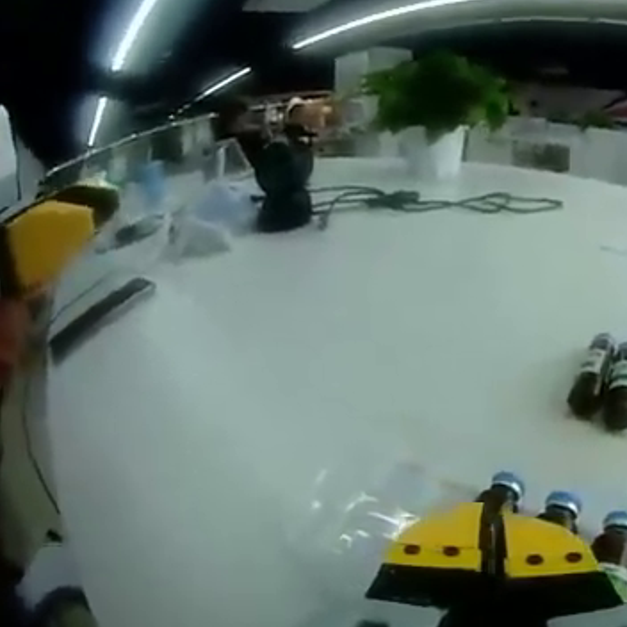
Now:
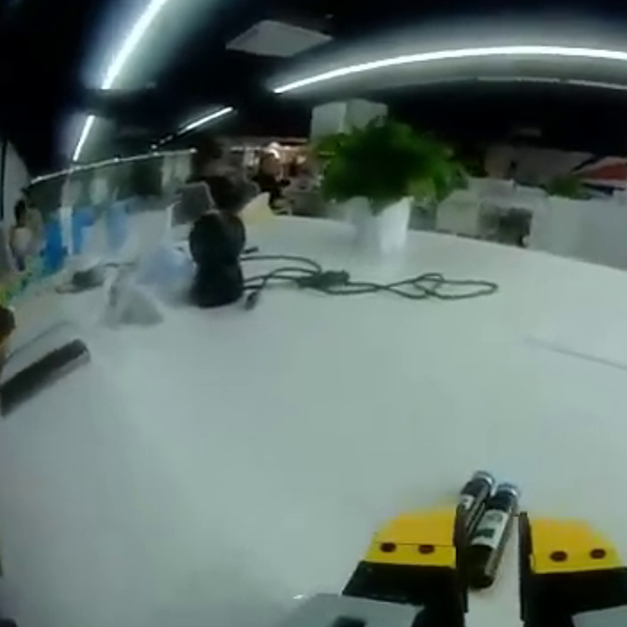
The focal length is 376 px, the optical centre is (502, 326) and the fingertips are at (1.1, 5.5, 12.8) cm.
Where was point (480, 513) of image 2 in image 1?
[611, 365]
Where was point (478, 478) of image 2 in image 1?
[600, 339]
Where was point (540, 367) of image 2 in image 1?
[622, 266]
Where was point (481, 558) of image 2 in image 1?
[621, 398]
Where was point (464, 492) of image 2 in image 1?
[592, 348]
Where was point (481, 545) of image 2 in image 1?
[621, 387]
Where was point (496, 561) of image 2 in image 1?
out of view
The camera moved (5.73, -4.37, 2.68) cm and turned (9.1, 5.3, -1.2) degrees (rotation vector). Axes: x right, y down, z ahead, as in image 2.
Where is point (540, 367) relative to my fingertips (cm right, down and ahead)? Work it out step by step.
Same point in image 1: (622, 266)
Lens distortion: too large to triangulate
Depth by eye ~ 39.4 cm
Right of the camera ~ 4.1 cm
Down from the camera ~ 4.4 cm
Offset = (right, down, depth) - fingertips = (4.1, 4.4, 39.4) - (1.1, 5.5, 12.8) = (3.0, -1.1, 26.6) cm
Between the fingers? no
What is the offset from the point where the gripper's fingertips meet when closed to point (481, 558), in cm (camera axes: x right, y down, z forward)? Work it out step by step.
Same point in image 1: (621, 398)
Lens distortion: too large to triangulate
Depth by eye ~ 16.0 cm
Right of the camera ~ -1.0 cm
Down from the camera ~ 11.5 cm
Offset = (right, down, depth) - fingertips = (-1.0, 11.5, 16.0) - (1.1, 5.5, 12.8) = (-2.1, 6.0, 3.2) cm
Between the fingers? no
